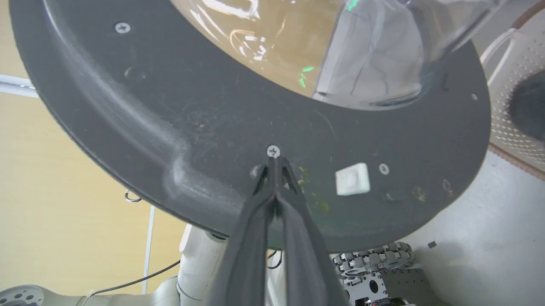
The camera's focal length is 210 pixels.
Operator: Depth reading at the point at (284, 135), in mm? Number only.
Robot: 128
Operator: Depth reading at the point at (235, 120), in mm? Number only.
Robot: 122
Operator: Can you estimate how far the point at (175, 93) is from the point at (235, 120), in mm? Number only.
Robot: 37
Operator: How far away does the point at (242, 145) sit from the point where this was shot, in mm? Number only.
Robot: 118
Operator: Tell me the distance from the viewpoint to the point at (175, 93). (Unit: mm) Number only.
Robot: 118
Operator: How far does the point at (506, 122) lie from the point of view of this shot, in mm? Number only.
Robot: 327
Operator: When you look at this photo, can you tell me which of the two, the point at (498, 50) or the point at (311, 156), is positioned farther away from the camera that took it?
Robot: point at (498, 50)
